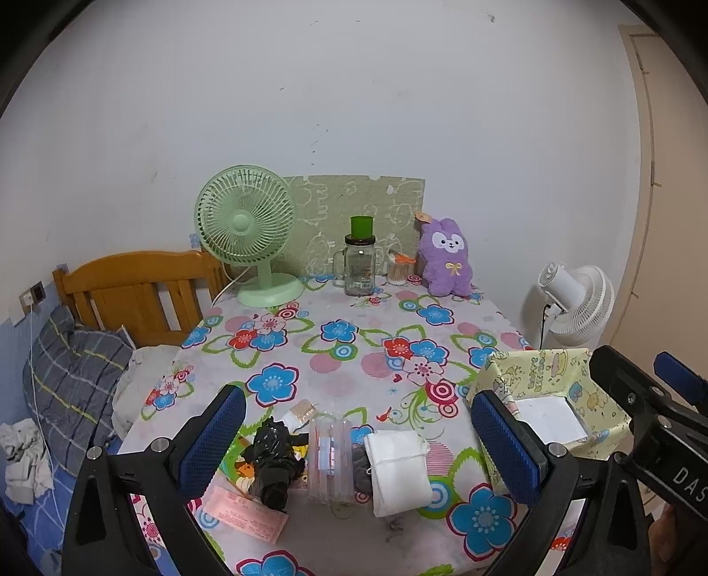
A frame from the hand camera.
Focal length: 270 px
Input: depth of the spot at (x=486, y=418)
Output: Depth: 9.3 centimetres.
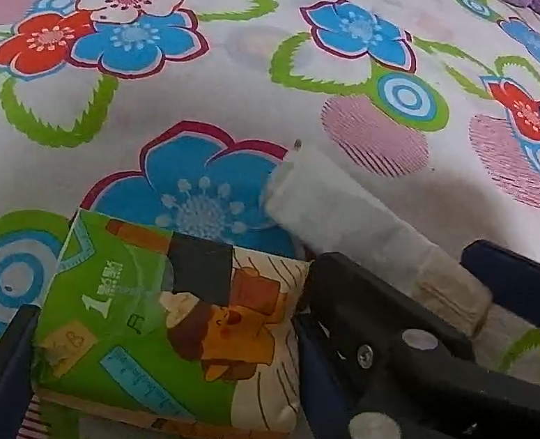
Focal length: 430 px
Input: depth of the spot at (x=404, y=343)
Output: Depth: 7.7 centimetres.
